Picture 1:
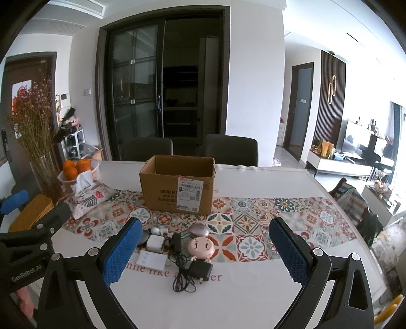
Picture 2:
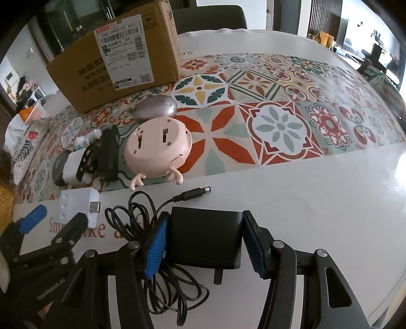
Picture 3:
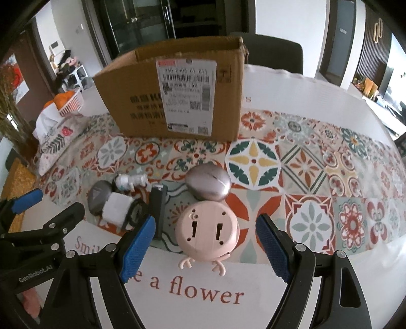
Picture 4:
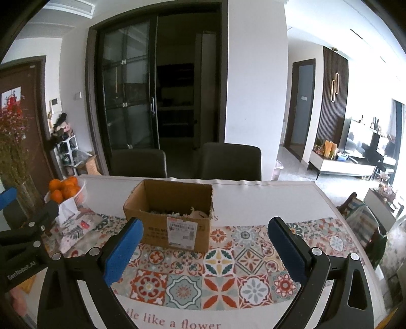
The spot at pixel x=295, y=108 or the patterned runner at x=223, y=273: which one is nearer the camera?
The patterned runner at x=223, y=273

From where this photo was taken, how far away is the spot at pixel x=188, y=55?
248.5 centimetres

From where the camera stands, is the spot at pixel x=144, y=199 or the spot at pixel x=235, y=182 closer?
The spot at pixel x=144, y=199

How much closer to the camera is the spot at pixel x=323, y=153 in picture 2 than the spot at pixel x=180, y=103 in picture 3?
5.2 centimetres

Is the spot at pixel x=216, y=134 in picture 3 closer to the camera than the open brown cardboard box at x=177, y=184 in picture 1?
Yes

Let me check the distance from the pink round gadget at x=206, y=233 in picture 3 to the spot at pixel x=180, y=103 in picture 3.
17.3 centimetres

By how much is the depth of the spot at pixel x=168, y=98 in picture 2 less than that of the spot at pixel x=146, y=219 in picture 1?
31.2 centimetres

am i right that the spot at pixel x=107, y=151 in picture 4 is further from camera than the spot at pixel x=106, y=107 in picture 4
Yes

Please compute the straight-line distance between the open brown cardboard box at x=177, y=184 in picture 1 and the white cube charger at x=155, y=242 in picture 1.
18.3 centimetres

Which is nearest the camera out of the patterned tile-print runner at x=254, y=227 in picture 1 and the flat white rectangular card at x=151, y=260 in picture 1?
The flat white rectangular card

